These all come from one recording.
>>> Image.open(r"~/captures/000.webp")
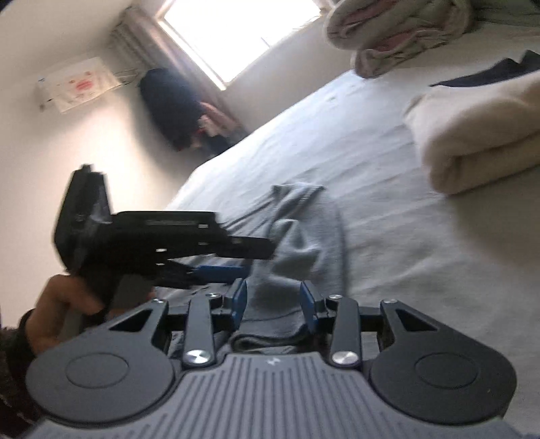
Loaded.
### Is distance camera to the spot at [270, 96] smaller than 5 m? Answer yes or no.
Yes

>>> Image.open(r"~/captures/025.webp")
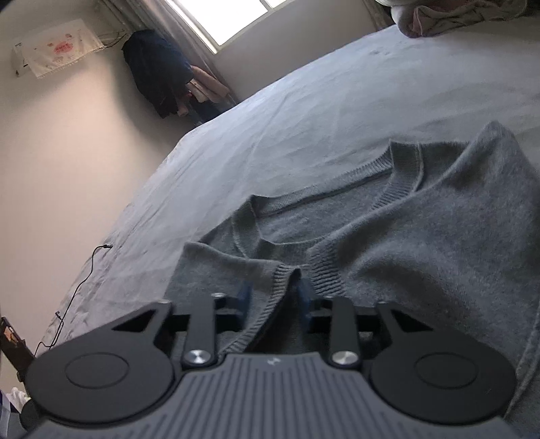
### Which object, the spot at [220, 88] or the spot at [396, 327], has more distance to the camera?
The spot at [220, 88]

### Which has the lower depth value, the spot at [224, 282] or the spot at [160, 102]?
The spot at [224, 282]

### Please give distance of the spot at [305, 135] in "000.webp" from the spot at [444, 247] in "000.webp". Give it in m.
0.50 m

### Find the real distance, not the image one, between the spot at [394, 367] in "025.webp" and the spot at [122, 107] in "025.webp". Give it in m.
2.33 m

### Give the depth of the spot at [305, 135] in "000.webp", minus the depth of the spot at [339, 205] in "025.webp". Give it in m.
0.38 m

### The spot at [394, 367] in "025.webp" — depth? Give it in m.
0.05 m

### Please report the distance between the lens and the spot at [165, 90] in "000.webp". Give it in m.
2.02 m

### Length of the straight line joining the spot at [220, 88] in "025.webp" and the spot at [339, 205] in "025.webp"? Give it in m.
2.20 m

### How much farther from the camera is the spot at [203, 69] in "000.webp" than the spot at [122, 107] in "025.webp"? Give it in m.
0.45 m

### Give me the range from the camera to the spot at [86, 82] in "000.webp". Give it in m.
1.59 m

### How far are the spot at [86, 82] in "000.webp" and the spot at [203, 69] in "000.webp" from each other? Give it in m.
1.21 m

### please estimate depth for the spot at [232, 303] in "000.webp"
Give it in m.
0.10 m

